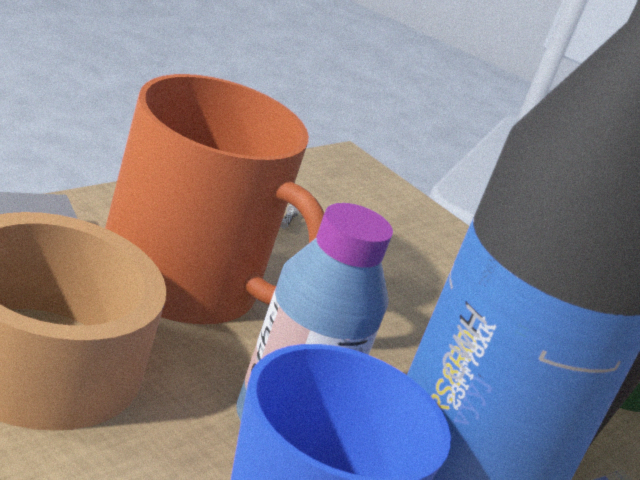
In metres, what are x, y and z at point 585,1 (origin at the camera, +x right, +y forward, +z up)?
(0.386, 1.786, 0.347)

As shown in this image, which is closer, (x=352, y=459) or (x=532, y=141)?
(x=532, y=141)

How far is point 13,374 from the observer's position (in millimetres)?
497

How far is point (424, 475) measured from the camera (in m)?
0.416

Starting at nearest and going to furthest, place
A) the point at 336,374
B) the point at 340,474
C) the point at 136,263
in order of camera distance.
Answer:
the point at 340,474 → the point at 336,374 → the point at 136,263

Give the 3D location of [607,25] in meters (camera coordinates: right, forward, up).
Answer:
(0.419, 1.790, 0.312)

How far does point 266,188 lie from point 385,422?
155 millimetres

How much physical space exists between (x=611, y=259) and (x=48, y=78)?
2.297m

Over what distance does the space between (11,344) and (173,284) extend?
121 mm

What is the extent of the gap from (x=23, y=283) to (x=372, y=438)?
19.4 cm

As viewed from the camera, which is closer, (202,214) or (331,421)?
(331,421)

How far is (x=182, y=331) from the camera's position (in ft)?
1.975

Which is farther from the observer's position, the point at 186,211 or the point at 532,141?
the point at 186,211

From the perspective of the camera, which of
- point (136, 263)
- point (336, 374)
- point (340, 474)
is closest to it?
point (340, 474)

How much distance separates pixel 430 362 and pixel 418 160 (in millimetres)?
2348

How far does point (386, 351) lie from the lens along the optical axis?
0.642 m

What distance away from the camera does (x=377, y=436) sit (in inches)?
18.54

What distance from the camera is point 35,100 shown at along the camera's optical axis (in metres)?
2.478

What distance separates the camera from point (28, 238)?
0.558 m

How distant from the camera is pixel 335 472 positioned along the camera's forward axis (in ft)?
1.322

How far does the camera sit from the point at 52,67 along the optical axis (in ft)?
8.637

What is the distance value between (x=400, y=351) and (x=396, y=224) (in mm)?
140

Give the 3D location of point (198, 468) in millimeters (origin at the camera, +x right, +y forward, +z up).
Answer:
(-52, 521, -97)
